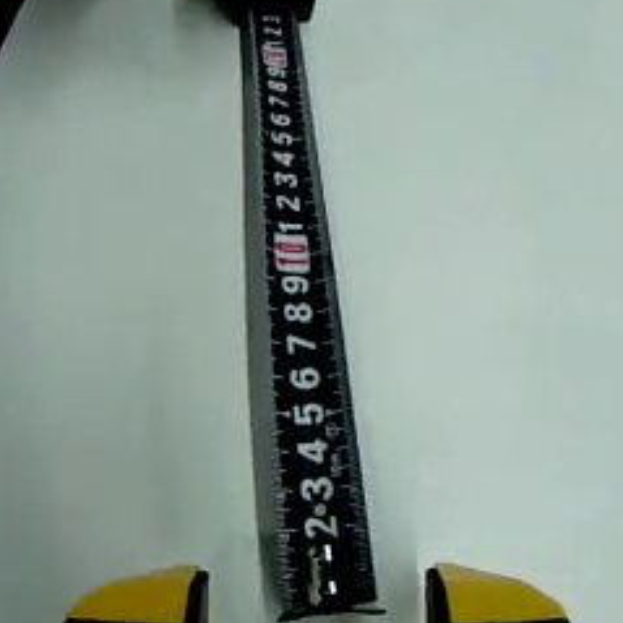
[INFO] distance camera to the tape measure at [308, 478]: 13.3 cm
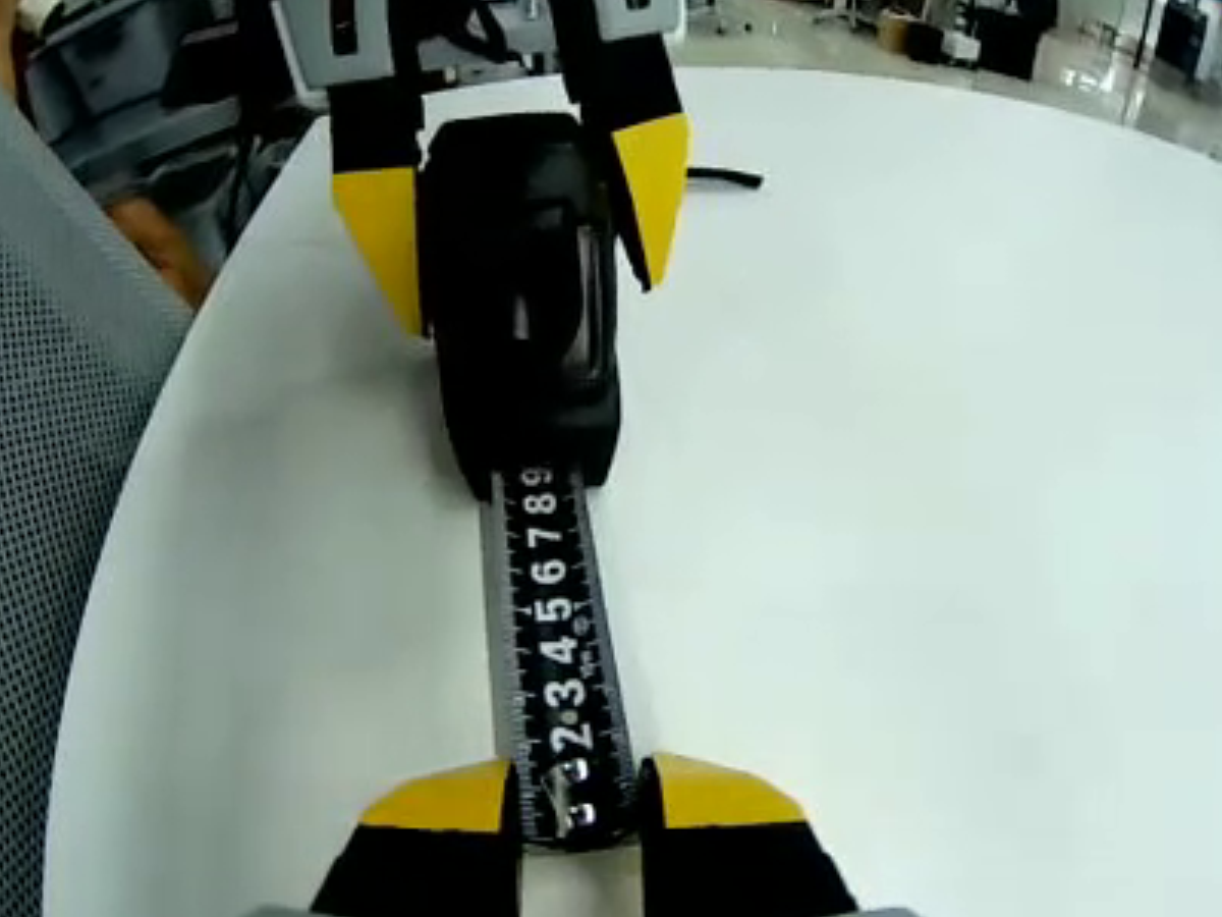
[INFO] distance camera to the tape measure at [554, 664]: 13.1 cm
